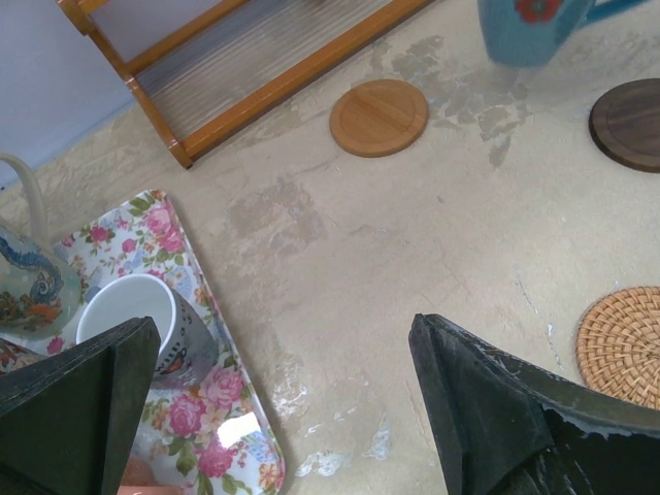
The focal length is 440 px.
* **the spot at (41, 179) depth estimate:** 482 millimeters
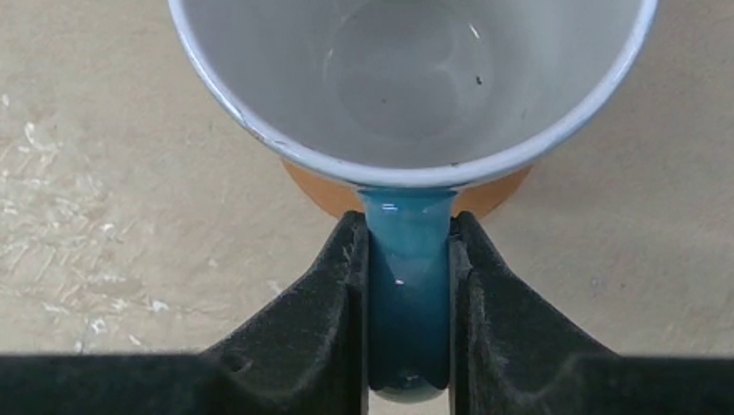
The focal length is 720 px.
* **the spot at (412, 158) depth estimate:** 191 millimeters
